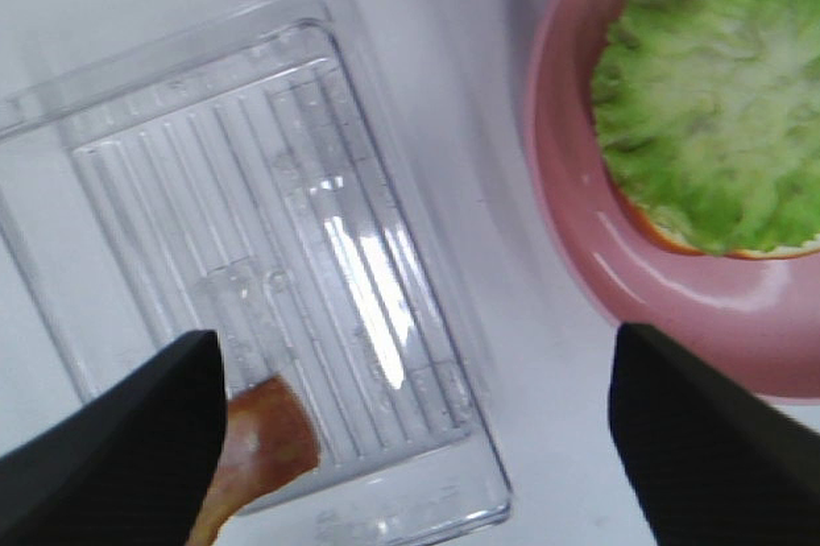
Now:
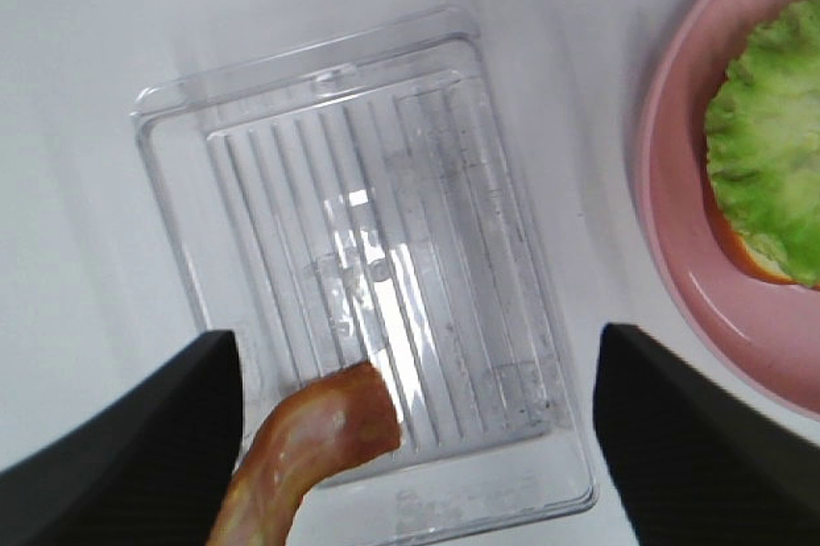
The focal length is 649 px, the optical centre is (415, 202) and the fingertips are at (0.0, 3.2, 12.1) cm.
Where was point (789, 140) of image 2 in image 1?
[681, 103]
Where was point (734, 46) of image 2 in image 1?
[617, 7]
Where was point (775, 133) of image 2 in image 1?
[666, 97]
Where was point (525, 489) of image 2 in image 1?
[445, 501]
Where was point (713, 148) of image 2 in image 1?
[602, 119]
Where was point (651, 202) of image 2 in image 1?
[543, 182]
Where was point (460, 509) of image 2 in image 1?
[378, 529]
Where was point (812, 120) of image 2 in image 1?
[703, 79]
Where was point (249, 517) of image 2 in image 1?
out of view
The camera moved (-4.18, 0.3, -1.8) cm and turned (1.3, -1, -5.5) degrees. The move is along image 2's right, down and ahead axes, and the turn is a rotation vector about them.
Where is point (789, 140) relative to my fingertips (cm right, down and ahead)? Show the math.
Same point in image 1: (681, 103)
Lens distortion: small
Without the rotation = (681, 103) rotated by (-1.3, 1, 5.5) degrees = (701, 144)
Shift in x = 701 - 789 = -88 px
Pixels from centre = 701 - 415 = 286 px
Depth = (focal length * move right - pixels from centre * move ahead) / shift = (649 * (-4.18) - 286 * (-1.8)) / (-88) = (-2712.82 - (-514.8)) / (-88) = -2198.02 / (-88) = 25.0 cm
Right of the camera: about 14.2 cm
Down from the camera: about -2.4 cm
From the fingertips = (right, down, depth) - fingertips = (14.2, -2.4, 25.0) - (0.0, 3.2, 12.1) = (14.2, -5.6, 12.9) cm
Between the fingers? no
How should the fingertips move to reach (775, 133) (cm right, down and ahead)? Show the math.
Same point in image 1: (666, 97)
Lens distortion: small
Without the rotation = (666, 97) rotated by (-1.3, 1, 5.5) degrees = (687, 136)
Shift in x = 687 - 775 = -88 px
Pixels from centre = 687 - 415 = 272 px
Depth = (focal length * move right - pixels from centre * move ahead) / shift = (649 * (-4.18) - 272 * (-1.8)) / (-88) = (-2712.82 - (-489.6)) / (-88) = -2223.22 / (-88) = 25.3 cm
Right of the camera: about 13.9 cm
Down from the camera: about -2.6 cm
From the fingertips = (right, down, depth) - fingertips = (13.9, -2.6, 25.3) - (0.0, 3.2, 12.1) = (13.9, -5.8, 13.2) cm
Between the fingers? no
